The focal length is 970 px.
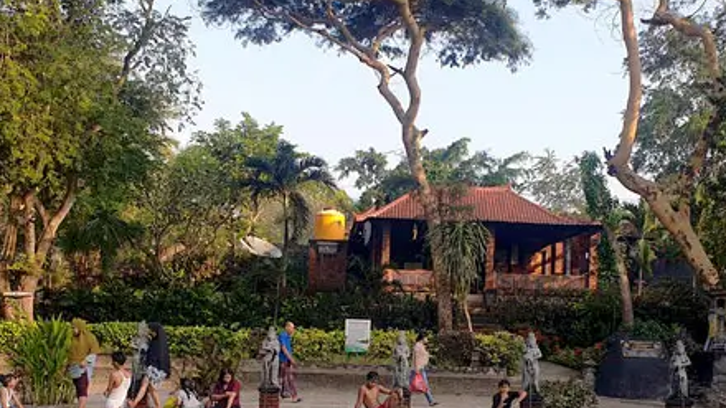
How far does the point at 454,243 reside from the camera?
2975 cm

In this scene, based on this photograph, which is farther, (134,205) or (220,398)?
(134,205)

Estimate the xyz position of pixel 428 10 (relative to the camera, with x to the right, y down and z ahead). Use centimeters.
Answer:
(233, -683, 3451)

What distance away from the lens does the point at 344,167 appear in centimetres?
6000

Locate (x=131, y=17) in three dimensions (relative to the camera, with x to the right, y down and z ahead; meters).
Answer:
(-7.51, -6.04, 31.92)

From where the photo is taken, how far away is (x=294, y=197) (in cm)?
3405

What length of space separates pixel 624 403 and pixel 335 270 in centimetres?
1822

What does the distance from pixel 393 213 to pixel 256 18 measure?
9269 mm

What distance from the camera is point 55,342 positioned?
18383 millimetres

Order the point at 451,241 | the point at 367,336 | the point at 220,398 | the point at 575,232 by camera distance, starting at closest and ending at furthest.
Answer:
1. the point at 220,398
2. the point at 367,336
3. the point at 451,241
4. the point at 575,232

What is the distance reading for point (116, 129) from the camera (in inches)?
1077

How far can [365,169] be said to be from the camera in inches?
2343

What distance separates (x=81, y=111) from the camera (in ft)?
86.6

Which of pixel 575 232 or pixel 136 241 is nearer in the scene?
pixel 136 241

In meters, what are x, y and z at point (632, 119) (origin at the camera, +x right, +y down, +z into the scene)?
(8.01, -2.49, 28.50)

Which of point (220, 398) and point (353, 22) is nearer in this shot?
point (220, 398)

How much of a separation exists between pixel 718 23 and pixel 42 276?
23.7m

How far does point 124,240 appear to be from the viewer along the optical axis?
31.6 m

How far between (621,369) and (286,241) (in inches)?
544

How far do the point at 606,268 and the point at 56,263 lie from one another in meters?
19.9

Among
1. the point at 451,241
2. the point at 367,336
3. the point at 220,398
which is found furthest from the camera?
the point at 451,241

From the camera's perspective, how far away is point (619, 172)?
2860cm

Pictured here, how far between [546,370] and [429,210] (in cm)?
650
